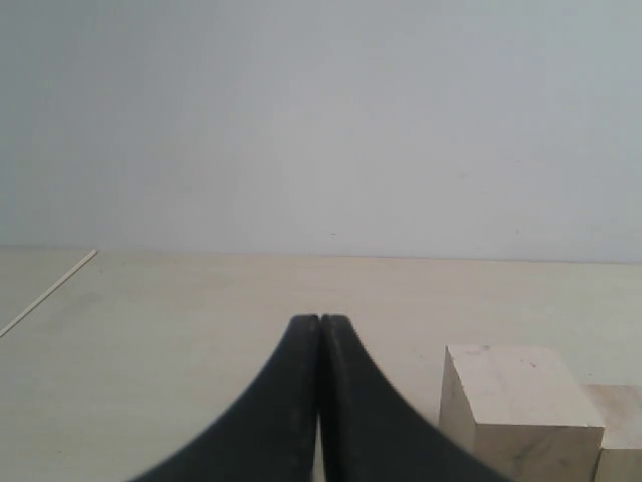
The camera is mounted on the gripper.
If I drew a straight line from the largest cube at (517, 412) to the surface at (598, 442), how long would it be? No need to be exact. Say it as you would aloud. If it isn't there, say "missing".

Five centimetres.

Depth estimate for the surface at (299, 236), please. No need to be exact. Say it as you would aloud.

Seventy centimetres.

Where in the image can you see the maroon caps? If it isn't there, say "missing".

missing

